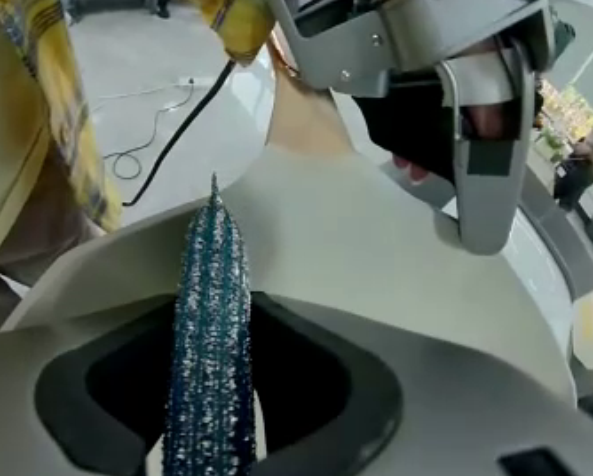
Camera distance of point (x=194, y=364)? 7.4 cm.
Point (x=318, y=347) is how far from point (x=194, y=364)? 3.5 cm.
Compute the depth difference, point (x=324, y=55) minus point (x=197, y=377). 4.0 cm.
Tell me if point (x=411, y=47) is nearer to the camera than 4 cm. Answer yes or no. No.
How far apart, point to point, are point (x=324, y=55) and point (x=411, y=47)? 4.1 cm.
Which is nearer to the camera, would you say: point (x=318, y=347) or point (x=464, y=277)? Point (x=318, y=347).
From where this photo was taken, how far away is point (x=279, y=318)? 8.9 cm.
